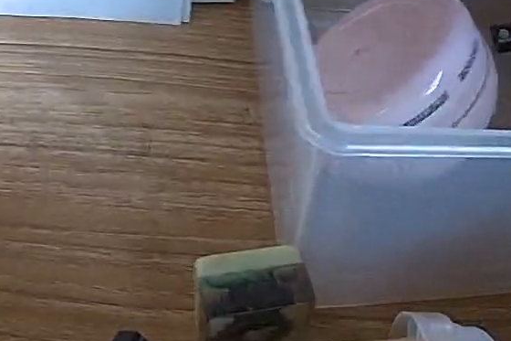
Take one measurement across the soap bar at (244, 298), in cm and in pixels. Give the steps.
Actual size: about 2.8 cm
Edge pixels: (197, 304), (313, 291)
Size in pixels = sqrt((313 - 197)^2 + (304 - 291)^2) = 117 px
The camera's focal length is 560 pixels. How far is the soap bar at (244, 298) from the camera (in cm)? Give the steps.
Depth = focal length * actual size / size in pixels = 560 * 2.8 / 117 = 13.4 cm
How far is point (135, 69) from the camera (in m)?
0.21
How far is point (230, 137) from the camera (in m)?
0.20
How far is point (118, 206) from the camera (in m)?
0.17
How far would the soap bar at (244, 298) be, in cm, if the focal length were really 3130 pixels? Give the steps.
Depth = focal length * actual size / size in pixels = 3130 * 2.8 / 117 = 74.9 cm
